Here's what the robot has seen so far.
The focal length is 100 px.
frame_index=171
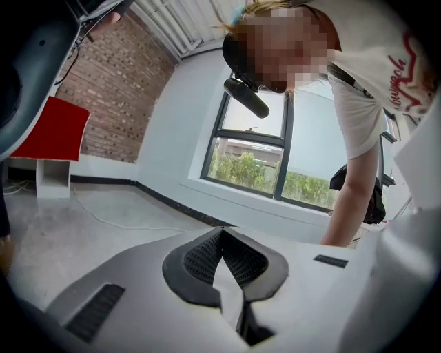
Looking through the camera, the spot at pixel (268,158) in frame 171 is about 1.20 m away.
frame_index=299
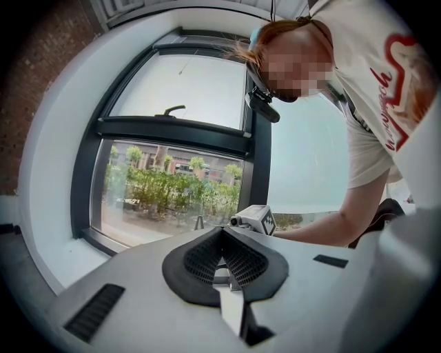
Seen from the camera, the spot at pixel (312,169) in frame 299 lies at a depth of 0.57 m.
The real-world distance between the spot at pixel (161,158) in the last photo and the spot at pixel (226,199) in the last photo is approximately 0.38 m.
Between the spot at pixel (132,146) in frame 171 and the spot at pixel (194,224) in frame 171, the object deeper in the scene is the spot at pixel (132,146) in frame 171.
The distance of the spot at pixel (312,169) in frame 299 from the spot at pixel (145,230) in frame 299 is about 1.07 m.
